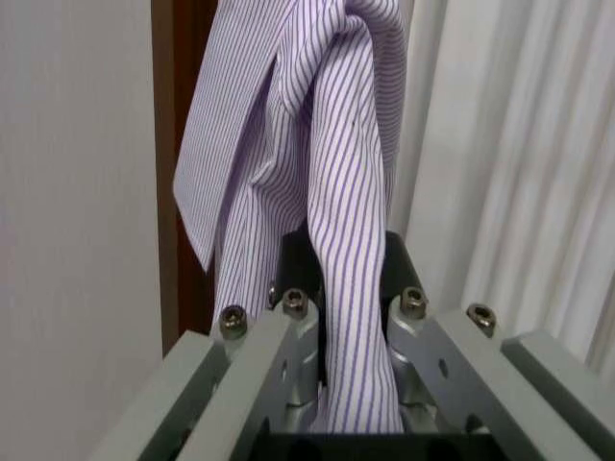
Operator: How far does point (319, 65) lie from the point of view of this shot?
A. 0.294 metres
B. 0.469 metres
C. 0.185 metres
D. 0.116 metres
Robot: D
